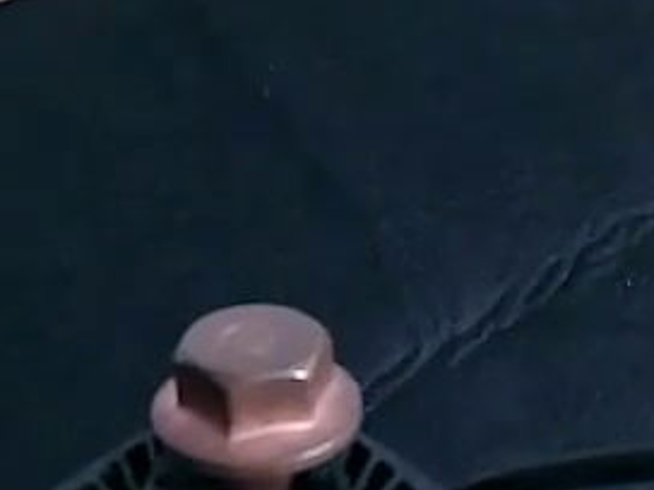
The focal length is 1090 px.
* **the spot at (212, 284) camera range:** 0.326 m
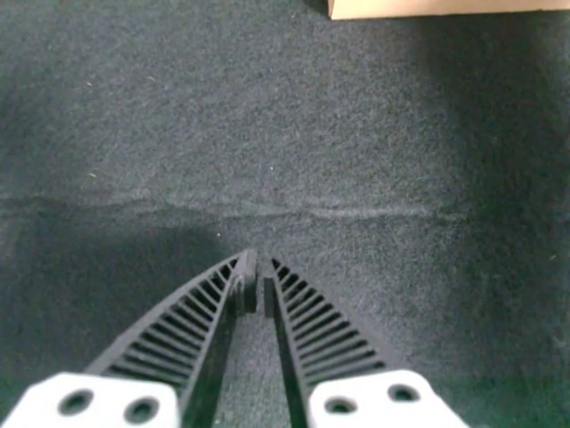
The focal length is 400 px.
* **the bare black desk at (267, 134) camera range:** 0.172 m
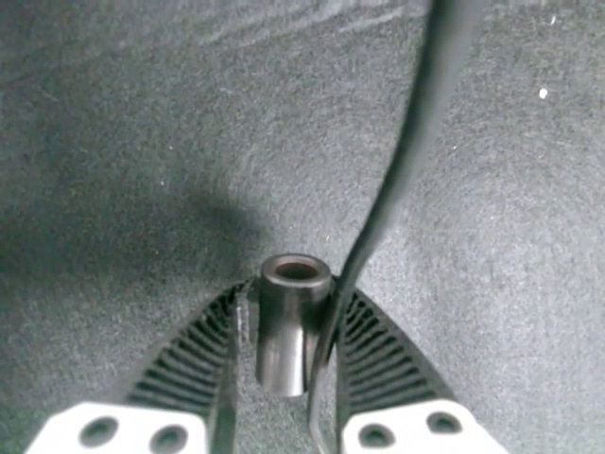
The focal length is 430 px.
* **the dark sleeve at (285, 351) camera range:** 0.118 m
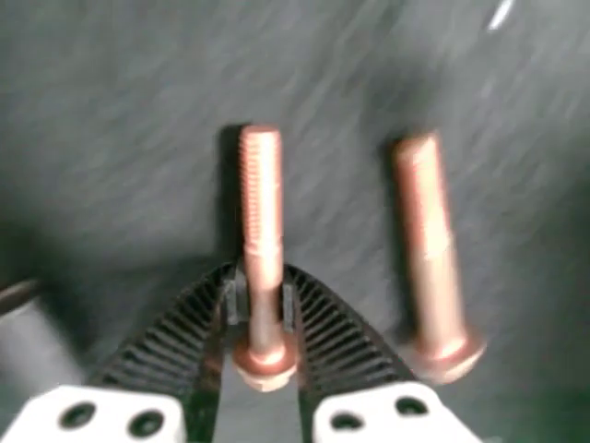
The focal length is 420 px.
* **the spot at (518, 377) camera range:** 0.169 m
